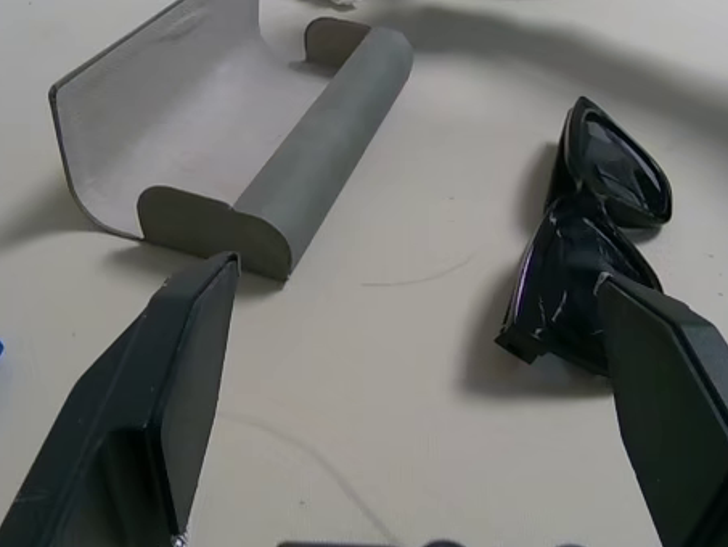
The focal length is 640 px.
(1) The spot at x=26, y=343 from the spot at x=219, y=79, distance? Use cm. Format: JSON
Solution: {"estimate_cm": 15.7}
(2) Please estimate how far the spot at x=174, y=15 lies from the spot at x=534, y=124. Use cm. Format: JSON
Solution: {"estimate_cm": 17.1}
(3) What's the distance to the spot at x=693, y=303 from the camera position? Use cm. Format: JSON
Solution: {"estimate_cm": 22.7}
